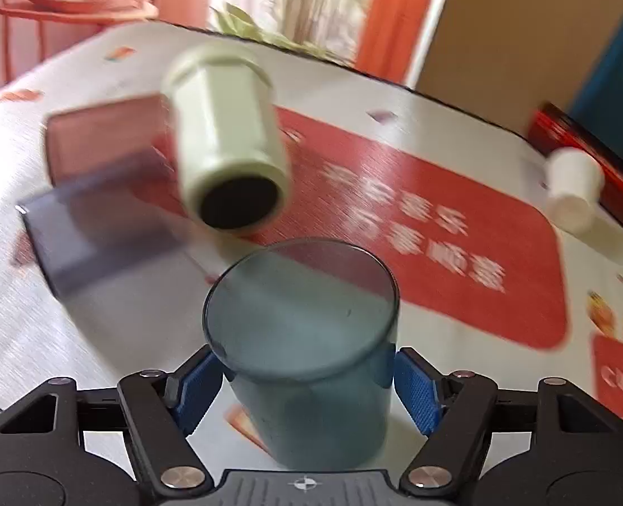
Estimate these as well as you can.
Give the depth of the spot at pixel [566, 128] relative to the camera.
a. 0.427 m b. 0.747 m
a.
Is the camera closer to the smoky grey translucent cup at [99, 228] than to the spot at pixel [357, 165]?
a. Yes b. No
a.
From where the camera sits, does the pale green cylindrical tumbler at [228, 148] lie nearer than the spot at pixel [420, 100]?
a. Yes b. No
a.
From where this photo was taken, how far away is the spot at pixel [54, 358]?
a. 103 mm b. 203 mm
b.
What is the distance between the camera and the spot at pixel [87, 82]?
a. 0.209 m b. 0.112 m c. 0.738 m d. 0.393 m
d.
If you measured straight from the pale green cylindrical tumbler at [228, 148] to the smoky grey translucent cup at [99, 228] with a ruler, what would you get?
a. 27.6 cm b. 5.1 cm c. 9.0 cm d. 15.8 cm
c.
